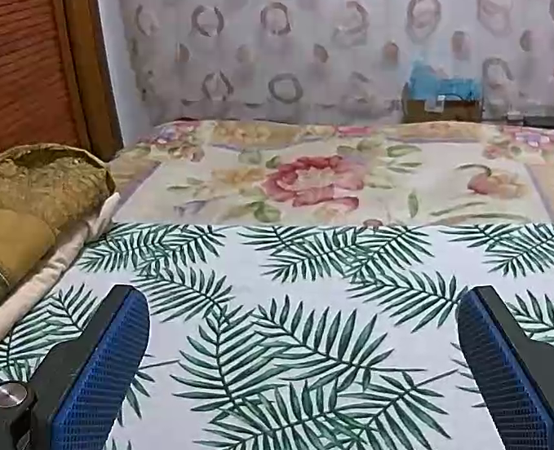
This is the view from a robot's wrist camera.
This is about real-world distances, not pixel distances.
Compute the norm of the vector from the point at column 68, row 315 to the point at column 41, row 74.
Answer: about 100.5 cm
Any idea how far the point at column 16, row 249 is from the point at column 291, row 358?
Answer: about 28.6 cm
Which one's nearer, the point at column 291, row 358 or the point at column 16, row 249?
Answer: the point at column 291, row 358
From where this photo was taken, how far away is the point at column 41, row 74?
Answer: about 120.9 cm
What's the z-distance of the point at column 65, row 22 from the camera?
Answer: about 126.9 cm
Depth of the point at column 68, row 315 from the viewer?
Answer: about 44.0 cm
How far away does the point at column 401, row 416 sit from the point where this was shot?
Answer: about 31.4 cm
51 cm — is the point at column 322, row 209 closer than that to the camera? Yes or no?
Answer: no
